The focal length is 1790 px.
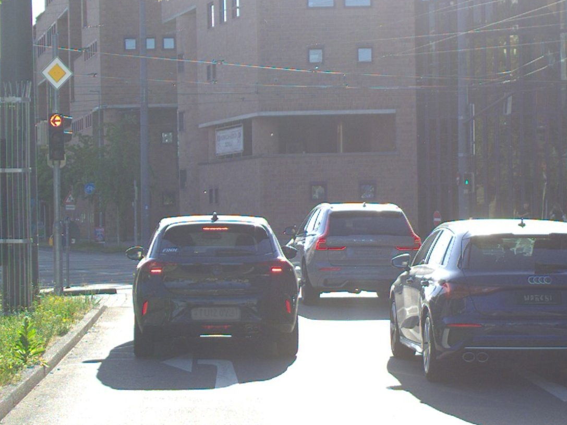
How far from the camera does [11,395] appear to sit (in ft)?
44.3

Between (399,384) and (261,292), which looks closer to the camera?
(399,384)

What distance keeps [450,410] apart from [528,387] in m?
2.03

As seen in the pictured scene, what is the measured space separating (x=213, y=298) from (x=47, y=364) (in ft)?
7.95

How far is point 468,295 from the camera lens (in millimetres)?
14994

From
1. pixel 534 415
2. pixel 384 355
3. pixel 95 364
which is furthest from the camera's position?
pixel 384 355

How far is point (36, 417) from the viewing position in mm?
12886

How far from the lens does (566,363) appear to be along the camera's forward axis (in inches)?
586

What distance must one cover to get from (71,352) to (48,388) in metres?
2.66

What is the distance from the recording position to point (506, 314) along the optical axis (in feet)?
48.7

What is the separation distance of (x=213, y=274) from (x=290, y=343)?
3.69 ft

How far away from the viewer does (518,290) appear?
1487 centimetres

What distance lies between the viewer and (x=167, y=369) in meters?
16.9

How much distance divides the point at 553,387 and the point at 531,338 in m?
0.76

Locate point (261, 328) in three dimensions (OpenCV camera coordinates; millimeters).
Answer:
(-226, 1172, 18113)

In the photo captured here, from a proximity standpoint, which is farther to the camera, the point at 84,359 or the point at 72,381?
the point at 84,359

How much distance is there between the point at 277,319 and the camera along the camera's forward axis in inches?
703

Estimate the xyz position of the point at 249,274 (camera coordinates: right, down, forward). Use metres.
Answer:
(-0.34, 0.62, 17.93)

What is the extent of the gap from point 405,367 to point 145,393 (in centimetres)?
346

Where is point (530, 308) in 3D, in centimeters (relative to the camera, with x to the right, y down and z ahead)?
(205, 79, 1480)

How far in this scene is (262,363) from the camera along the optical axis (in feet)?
57.6

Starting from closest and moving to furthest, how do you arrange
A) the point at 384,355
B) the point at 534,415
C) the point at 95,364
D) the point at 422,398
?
the point at 534,415
the point at 422,398
the point at 95,364
the point at 384,355

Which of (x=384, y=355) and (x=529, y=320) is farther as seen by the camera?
(x=384, y=355)
